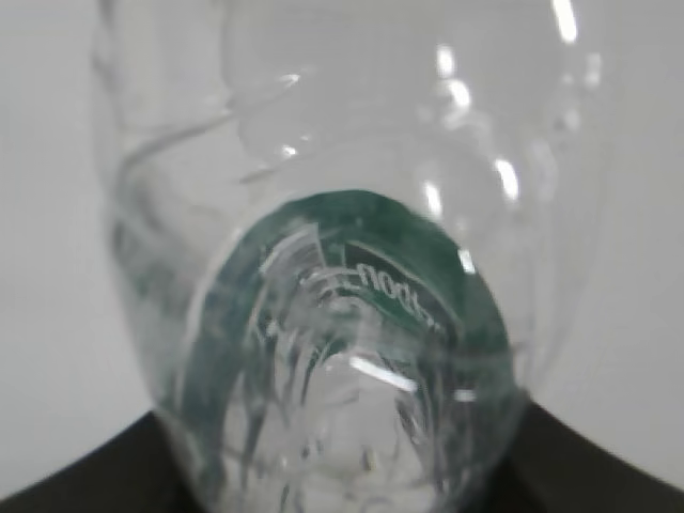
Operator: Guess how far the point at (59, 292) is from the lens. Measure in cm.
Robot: 45.9 cm
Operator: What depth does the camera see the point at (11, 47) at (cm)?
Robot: 42.1 cm
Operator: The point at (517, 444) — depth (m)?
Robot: 0.075 m
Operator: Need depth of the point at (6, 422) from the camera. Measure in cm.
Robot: 40.1 cm
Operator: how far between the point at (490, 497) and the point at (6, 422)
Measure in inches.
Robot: 17.4 in
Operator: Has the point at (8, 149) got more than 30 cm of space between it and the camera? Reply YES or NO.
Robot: YES
